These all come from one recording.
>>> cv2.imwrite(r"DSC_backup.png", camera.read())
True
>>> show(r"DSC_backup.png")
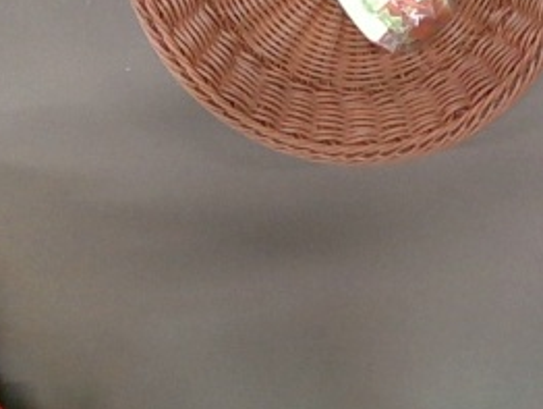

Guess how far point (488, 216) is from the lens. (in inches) 23.9 inches
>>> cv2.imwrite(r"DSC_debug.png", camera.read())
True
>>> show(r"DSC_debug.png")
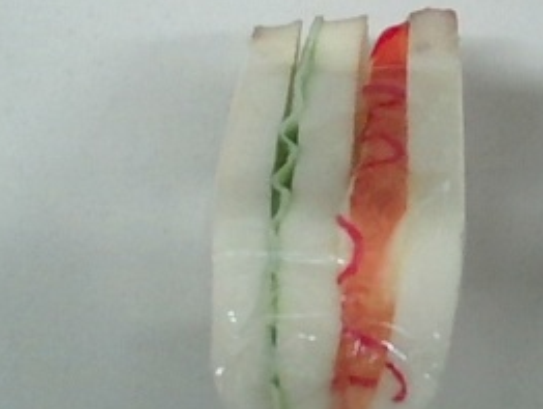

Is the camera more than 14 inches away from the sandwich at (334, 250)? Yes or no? no
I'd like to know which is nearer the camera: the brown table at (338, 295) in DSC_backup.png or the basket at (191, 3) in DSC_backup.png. the basket
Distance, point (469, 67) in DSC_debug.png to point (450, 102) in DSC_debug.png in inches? 3.2 inches
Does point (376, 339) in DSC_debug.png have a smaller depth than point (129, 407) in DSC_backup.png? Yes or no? yes
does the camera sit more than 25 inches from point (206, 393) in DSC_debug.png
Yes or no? no
